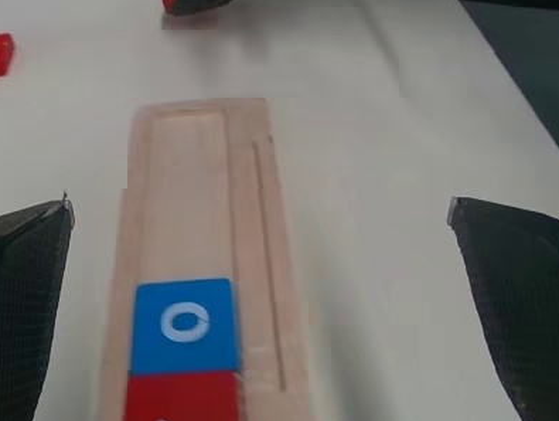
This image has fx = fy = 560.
- What is the distance between the camera and the point at (358, 77), in mm?
- 267 mm
- What is the distance between the camera and the point at (494, 323), in mm?
- 95 mm
- What is the distance between the camera and the point at (130, 304), in mm?
- 175 mm
- What is the distance between the camera and the point at (171, 167), in mm?
- 219 mm
- What is the distance between the camera and the point at (385, 397), in mm?
- 164 mm
- What is the distance between the camera and the point at (207, 31), in mm?
- 298 mm
